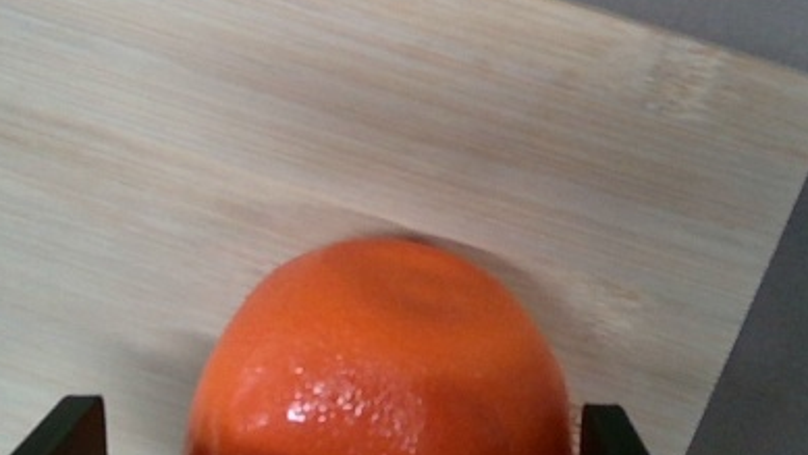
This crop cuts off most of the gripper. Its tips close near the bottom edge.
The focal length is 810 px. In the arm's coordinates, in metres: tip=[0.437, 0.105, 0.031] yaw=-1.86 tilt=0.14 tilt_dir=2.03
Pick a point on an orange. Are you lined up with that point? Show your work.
Orange: pixel (381, 445)
Spot straight below the gripper: (344, 448)
Error right in the image ≈ 0.011 m
Error up in the image ≈ 0.018 m
Image right, in the arm's axes = (cos(yaw), sin(yaw)) = (cos(-1.86), sin(-1.86)) = (-0.285, -0.958)
Image up, in the arm's axes = (-sin(yaw), cos(yaw)) = (0.958, -0.285)
Move = error right × image right + error up × image up = 0.011 × (-0.285, -0.958) + 0.018 × (0.958, -0.285) = (0.014, -0.016) m
New position = tip + move = (0.437, 0.105) + (0.014, -0.016) = (0.451, 0.089) m
Distance to move = √(0.014² + (-0.016)²) = 0.021 m
Lined up (within 0.02 m)? 0.021 ≥ 0.02, so no
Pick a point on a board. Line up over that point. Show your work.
Board: pixel (48, 94)
Spot straight below the gripper: (344, 448)
Error right in the image ≈ -0.069 m
Error up in the image ≈ 0.070 m
Image right, in the arm's axes = (cos(yaw), sin(yaw)) = (cos(-1.86), sin(-1.86)) = (-0.285, -0.958)
Image up, in the arm's axes = (-sin(yaw), cos(yaw)) = (0.958, -0.285)
Move = error right × image right + error up × image up = -0.069 × (-0.285, -0.958) + 0.070 × (0.958, -0.285) = (0.087, 0.046) m
New position = tip + move = (0.437, 0.105) + (0.087, 0.046) = (0.524, 0.151) m
Distance to move = √(0.087² + 0.046²) = 0.098 m
Lined up to begin with (within 0.02 m)? 0.098 ≥ 0.02, so no
